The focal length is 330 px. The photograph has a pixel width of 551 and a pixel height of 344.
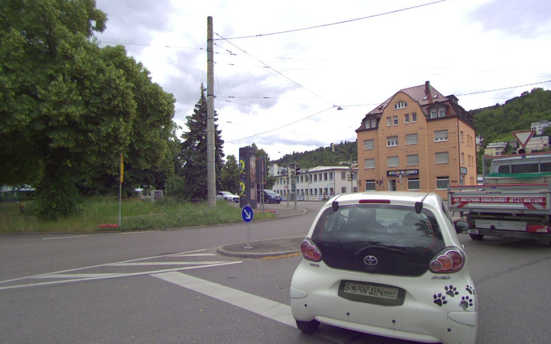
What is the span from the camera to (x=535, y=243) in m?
8.36

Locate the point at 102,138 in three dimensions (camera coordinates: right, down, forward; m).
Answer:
(-8.22, -1.53, 15.23)

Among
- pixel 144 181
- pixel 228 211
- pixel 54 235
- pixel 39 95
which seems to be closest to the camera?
pixel 54 235

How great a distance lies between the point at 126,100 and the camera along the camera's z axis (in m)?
15.2

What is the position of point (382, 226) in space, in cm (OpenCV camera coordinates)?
(127, 62, 393)

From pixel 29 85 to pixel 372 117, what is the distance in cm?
5080

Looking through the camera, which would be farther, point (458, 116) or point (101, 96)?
point (458, 116)

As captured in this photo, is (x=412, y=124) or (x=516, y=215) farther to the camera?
(x=412, y=124)

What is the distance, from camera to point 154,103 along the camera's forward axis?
18.3 meters

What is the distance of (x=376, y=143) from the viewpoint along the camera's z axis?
56018 mm

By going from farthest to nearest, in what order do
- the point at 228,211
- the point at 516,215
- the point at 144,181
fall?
the point at 144,181 > the point at 228,211 > the point at 516,215

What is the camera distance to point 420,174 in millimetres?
51318

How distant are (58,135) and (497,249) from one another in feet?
53.6

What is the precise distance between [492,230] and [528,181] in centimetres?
217

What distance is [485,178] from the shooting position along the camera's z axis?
9895mm

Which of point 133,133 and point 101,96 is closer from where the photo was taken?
point 101,96

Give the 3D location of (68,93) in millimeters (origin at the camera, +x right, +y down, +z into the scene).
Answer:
(-9126, -3298, 14065)

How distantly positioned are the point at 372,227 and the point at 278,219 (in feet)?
40.9

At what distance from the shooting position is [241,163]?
87.2ft

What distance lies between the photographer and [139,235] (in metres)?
11.3

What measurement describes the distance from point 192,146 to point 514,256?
28.1 m

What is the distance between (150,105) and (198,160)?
42.5 feet

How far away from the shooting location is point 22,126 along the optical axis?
13.8 meters
